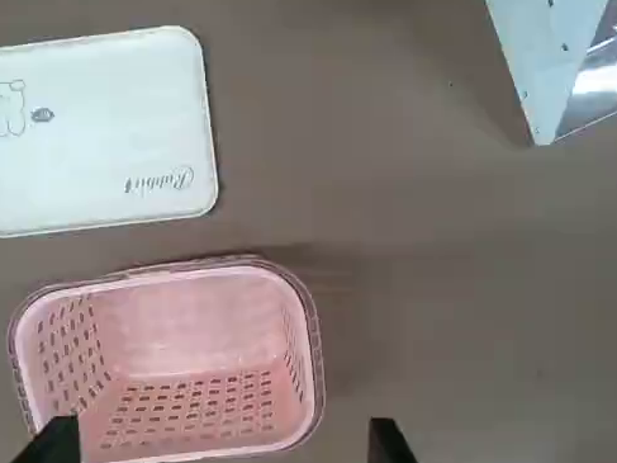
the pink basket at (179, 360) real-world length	298 millimetres
